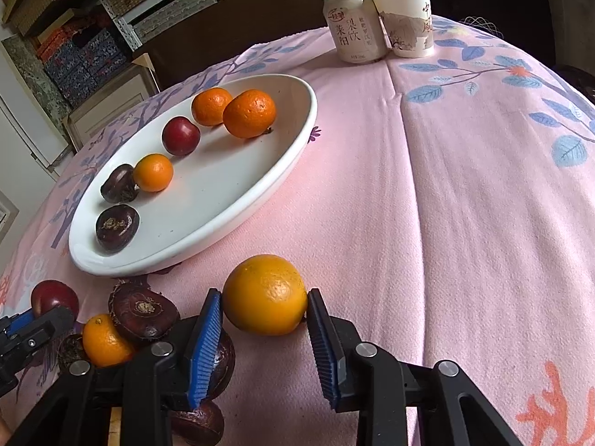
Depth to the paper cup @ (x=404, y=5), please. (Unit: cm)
about 19.7 centimeters
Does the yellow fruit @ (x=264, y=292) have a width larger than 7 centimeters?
nope
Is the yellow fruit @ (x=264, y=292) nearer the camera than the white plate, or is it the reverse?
the yellow fruit
